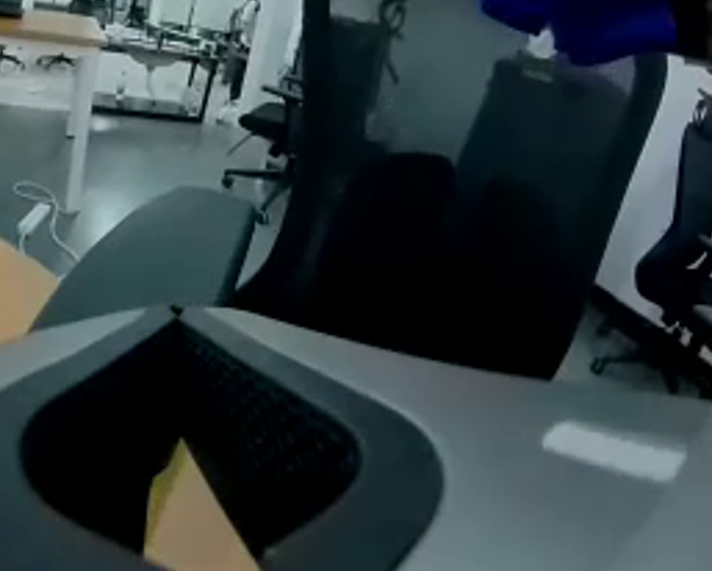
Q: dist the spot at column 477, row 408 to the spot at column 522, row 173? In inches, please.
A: It comes to 21.5 in.
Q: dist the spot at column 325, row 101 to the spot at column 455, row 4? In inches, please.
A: It comes to 8.4 in.
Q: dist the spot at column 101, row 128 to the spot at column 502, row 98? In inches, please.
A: It comes to 105.3 in.
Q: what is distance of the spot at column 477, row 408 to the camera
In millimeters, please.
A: The camera is 77 mm from the spot at column 477, row 408.
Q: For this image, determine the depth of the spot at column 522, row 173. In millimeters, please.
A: I'd estimate 563 mm.
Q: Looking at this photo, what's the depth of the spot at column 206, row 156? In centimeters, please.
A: Maybe 250.8 cm.
